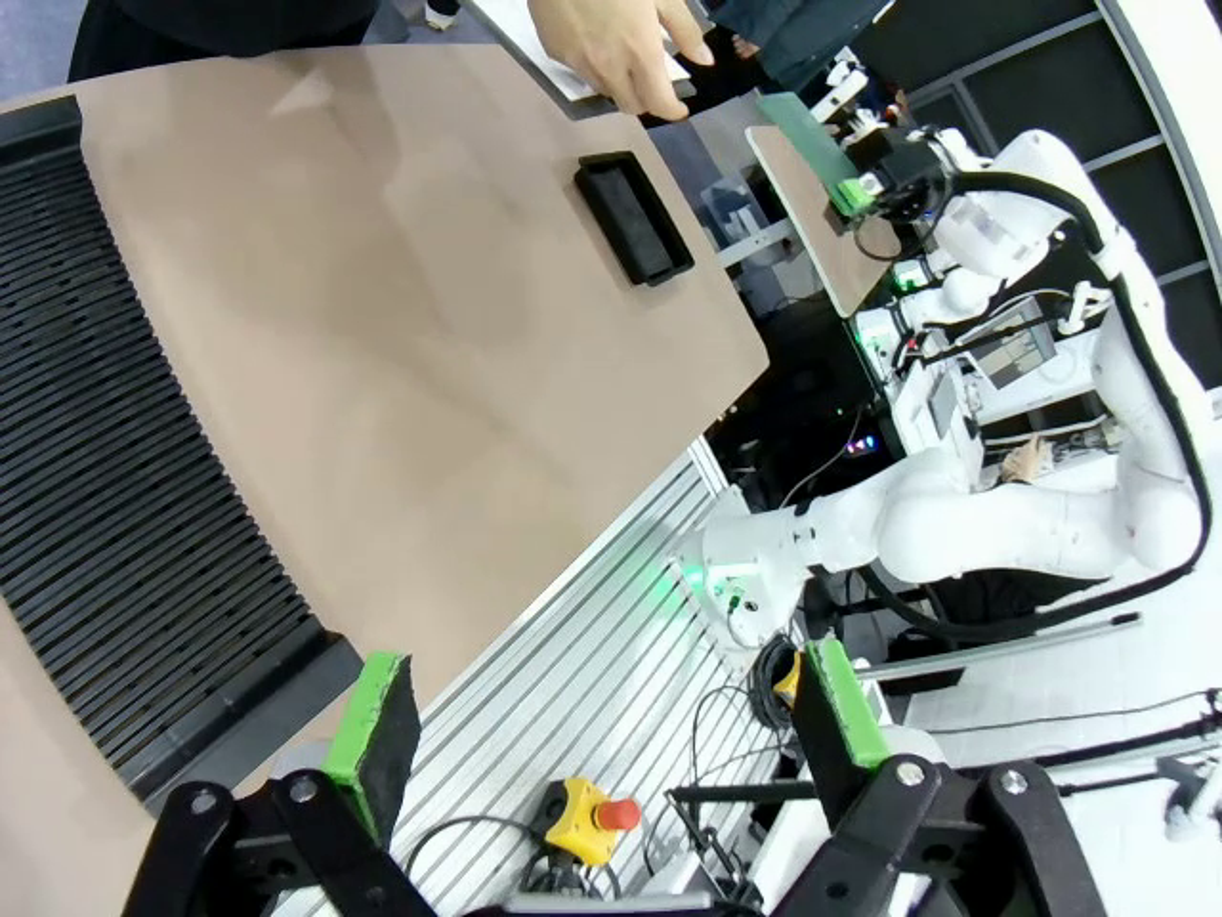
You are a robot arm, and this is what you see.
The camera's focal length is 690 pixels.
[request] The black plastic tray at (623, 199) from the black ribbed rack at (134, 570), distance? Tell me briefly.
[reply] Straight line: 29.7 inches.
